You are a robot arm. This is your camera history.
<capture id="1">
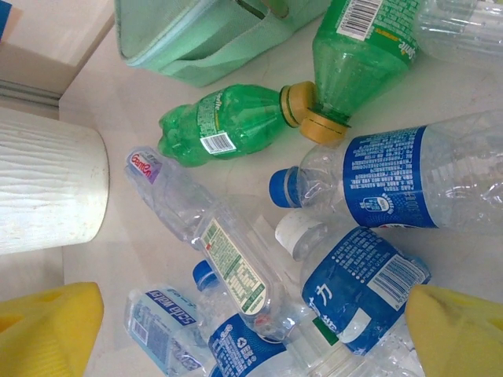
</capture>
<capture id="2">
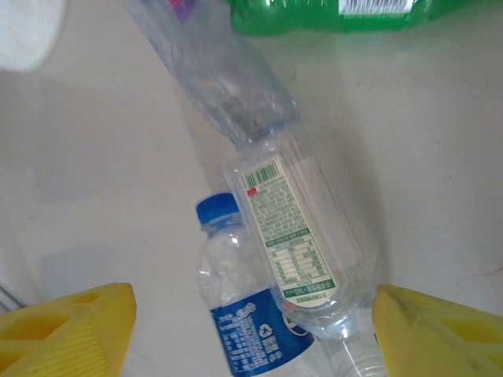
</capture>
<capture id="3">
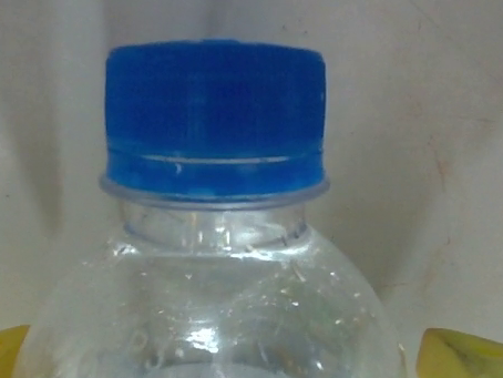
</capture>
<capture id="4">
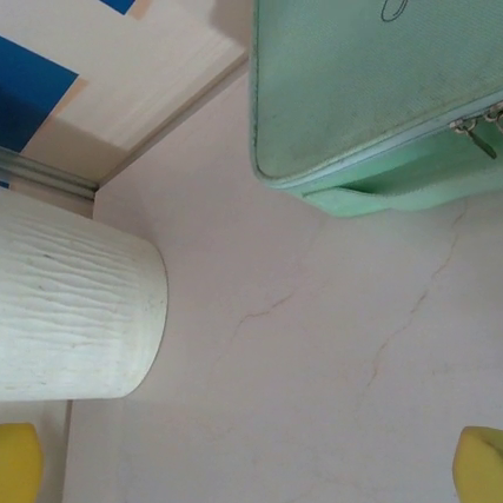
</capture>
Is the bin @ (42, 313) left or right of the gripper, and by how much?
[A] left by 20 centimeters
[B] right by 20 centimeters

A

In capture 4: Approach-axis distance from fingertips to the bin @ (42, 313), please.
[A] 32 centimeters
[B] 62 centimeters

A

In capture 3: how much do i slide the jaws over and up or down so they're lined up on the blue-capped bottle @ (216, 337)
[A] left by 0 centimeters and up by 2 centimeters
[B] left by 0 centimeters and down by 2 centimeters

A

